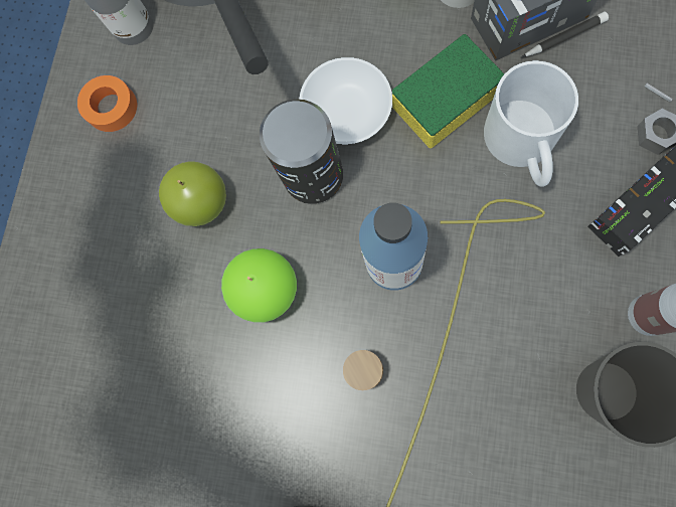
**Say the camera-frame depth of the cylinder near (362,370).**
about 57.6 cm

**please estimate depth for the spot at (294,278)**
about 59.3 cm

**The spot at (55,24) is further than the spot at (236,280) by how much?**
about 88.0 cm

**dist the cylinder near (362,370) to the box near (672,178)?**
about 36.4 cm

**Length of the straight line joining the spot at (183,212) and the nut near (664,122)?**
about 51.3 cm

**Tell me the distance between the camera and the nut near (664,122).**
about 61.8 cm

